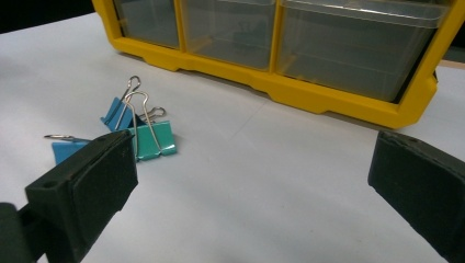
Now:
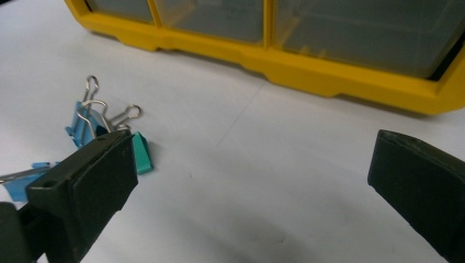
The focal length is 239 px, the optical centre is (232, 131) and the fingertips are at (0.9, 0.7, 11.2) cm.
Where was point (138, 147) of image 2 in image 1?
[166, 133]
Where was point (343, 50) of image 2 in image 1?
[330, 79]
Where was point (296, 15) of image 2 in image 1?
[293, 54]
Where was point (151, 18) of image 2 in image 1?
[178, 44]
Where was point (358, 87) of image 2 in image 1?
[341, 105]
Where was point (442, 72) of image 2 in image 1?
[400, 98]
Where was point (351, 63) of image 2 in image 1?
[336, 88]
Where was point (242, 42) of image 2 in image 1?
[252, 67]
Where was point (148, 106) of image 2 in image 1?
[171, 110]
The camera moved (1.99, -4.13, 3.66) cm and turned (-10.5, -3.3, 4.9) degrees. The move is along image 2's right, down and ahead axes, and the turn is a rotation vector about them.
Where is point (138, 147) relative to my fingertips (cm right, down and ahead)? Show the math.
Same point in image 1: (166, 133)
Lens distortion: small
Corrected for the turn = (166, 133) rotated by (10.5, 3.3, -4.9) degrees = (178, 94)
Disparity in y = 94 - 147 = -53 px
Pixels from centre = 94 - 131 = -37 px
Depth = (focal length * move down - pixels from centre * move ahead) / disparity = (239 * (-4.13) - (-37) * 3.66) / (-53) = (-987.07 - (-135.42)) / (-53) = -851.65 / (-53) = 16.1 cm
Right of the camera = (x - centre x) * depth / focal length = (138 - 232) * 16.1 / 239 = -6.3 cm
Down from the camera = (y - centre y) * depth / focal length = (147 - 131) * 16.1 / 239 = 1.1 cm
Offset = (right, down, depth) - fingertips = (-6.3, 1.1, 16.1) - (0.9, 0.7, 11.2) = (-7.2, 0.4, 4.9) cm
Between the fingers? no
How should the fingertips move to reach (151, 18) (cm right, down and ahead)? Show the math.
Same point in image 1: (178, 44)
Lens distortion: small
Corrected for the turn = (178, 44) rotated by (10.5, 3.3, -4.9) degrees = (179, -3)
Disparity in x = 179 - 151 = 28 px
Pixels from centre = 179 - 232 = -53 px
Depth = (focal length * move right - pixels from centre * move ahead) / disparity = (239 * 1.99 - (-53) * 3.66) / 28 = (475.61 - (-193.98)) / 28 = 669.59 / 28 = 23.9 cm
Right of the camera = (x - centre x) * depth / focal length = (151 - 232) * 23.9 / 239 = -8.1 cm
Down from the camera = (y - centre y) * depth / focal length = (18 - 131) * 23.9 / 239 = -11.3 cm
Offset = (right, down, depth) - fingertips = (-8.1, -11.3, 23.9) - (0.9, 0.7, 11.2) = (-9.0, -12.0, 12.7) cm
Between the fingers? no
